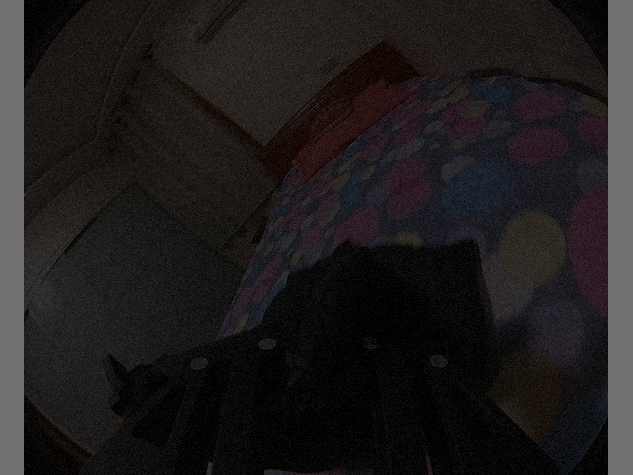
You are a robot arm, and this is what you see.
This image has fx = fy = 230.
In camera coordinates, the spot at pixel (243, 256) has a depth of 2.66 metres.
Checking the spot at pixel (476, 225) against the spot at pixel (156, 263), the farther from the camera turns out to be the spot at pixel (156, 263).
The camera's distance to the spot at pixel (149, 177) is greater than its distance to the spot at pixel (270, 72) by 0.58 metres.
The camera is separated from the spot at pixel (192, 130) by 1.59 metres.
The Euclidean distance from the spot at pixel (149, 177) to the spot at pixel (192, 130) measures 0.90 metres.
